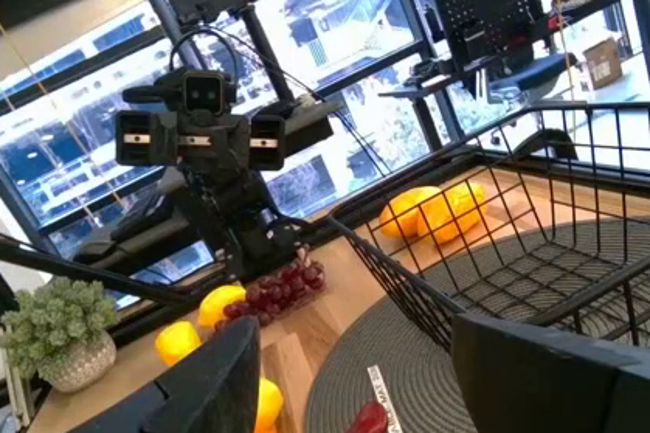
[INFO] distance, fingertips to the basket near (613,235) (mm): 430
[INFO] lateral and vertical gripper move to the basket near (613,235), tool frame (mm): 260 to the right, 90 down
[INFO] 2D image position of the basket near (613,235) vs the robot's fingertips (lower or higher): higher
